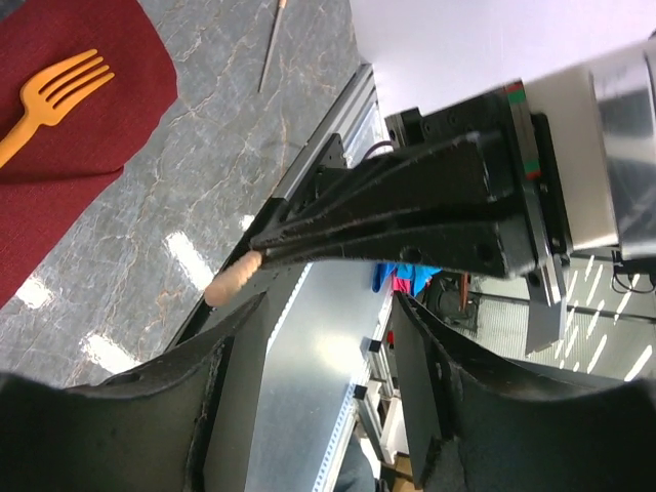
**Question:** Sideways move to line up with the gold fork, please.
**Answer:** left: 14.9 centimeters

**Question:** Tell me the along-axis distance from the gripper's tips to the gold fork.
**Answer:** 12.3 centimeters

